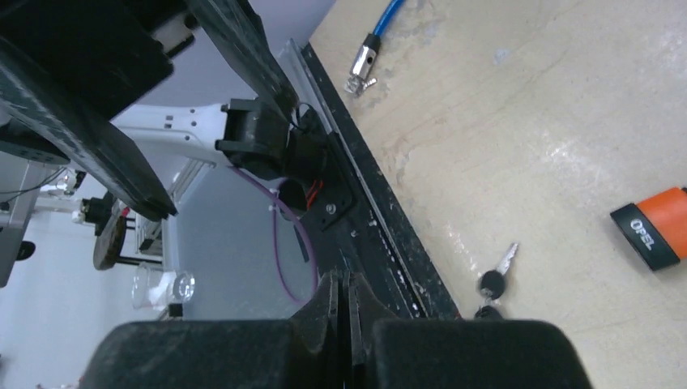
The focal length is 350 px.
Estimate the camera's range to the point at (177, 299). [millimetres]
about 732 mm
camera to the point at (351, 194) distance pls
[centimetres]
about 45.4 cm
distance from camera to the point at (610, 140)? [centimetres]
about 27.5 cm
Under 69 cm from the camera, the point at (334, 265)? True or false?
true
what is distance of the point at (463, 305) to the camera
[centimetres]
about 33.0 cm
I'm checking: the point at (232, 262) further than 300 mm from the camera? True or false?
true
